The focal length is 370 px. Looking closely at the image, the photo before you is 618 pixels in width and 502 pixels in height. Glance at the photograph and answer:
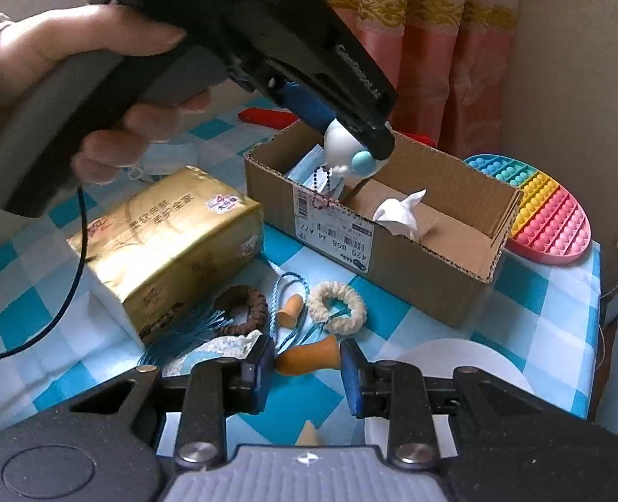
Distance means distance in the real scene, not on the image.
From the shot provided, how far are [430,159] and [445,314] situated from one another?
0.161 m

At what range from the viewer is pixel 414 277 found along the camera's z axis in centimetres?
27.3

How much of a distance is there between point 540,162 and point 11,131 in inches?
47.73

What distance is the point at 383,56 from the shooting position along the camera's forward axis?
0.504 meters

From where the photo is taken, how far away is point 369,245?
0.283 m

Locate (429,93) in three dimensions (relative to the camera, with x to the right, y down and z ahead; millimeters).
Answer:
(219, -287, 597)

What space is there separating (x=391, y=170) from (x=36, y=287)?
38.7 centimetres

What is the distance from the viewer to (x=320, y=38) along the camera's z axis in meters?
0.117

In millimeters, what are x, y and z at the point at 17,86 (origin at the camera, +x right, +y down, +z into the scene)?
(-113, -65, 98)

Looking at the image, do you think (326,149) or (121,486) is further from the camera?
(326,149)

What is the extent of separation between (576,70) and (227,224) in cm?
104.0

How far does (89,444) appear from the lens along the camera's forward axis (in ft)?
0.157

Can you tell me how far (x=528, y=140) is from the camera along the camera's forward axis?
940 millimetres

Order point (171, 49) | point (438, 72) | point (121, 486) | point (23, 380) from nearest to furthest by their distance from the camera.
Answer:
point (121, 486)
point (171, 49)
point (23, 380)
point (438, 72)

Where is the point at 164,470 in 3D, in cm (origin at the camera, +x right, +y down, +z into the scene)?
(-2.3, 3.5, 4.7)

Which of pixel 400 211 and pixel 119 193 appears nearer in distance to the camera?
pixel 400 211

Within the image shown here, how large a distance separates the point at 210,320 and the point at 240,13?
0.210 meters

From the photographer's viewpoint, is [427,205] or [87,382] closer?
[87,382]

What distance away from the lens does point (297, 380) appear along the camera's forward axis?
0.245 meters

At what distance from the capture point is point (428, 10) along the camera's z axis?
1.610ft

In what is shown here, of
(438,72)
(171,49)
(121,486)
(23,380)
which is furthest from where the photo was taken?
(438,72)

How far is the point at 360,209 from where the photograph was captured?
377mm

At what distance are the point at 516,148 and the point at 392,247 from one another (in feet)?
3.194
